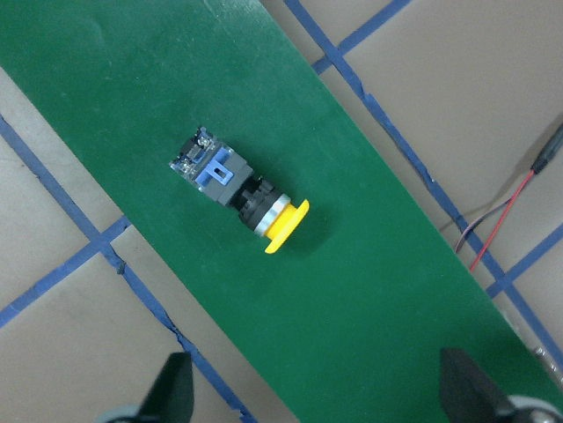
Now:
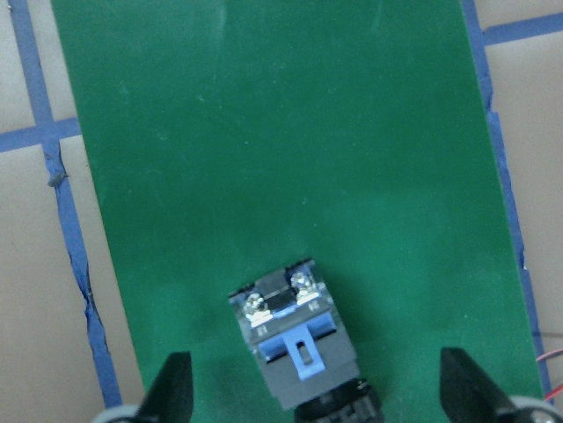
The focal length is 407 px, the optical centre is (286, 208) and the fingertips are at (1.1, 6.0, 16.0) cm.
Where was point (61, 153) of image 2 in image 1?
[114, 251]
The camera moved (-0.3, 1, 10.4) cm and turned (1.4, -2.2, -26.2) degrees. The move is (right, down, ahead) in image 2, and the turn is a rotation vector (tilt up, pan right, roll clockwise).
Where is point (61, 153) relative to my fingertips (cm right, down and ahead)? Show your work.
Match in image 1: (114, 251)
Lens distortion: small
Corrected for the turn = (114, 251) rotated by (-1.4, 2.2, 26.2) degrees = (128, 184)
Disparity in x = 128 - 61 = 67 px
Pixels from centre = 128 - 286 = -158 px
Depth = (focal length · move right - pixels from centre · move ahead) / disparity = (407 · (-0.3) - (-158) · 10.4) / 67 = (-122.1 - (-1643.2)) / 67 = 1521.1 / 67 = 22.7 cm
Right of the camera = (x - centre x) · depth / focal length = (61 - 286) · 22.7 / 407 = -12.5 cm
Down from the camera = (y - centre y) · depth / focal length = (153 - 208) · 22.7 / 407 = -3.1 cm
Offset = (right, down, depth) - fingertips = (-12.5, -3.1, 22.7) - (1.1, 6.0, 16.0) = (-13.6, -9.1, 6.7) cm
Would the fingertips close on that exact spot? no
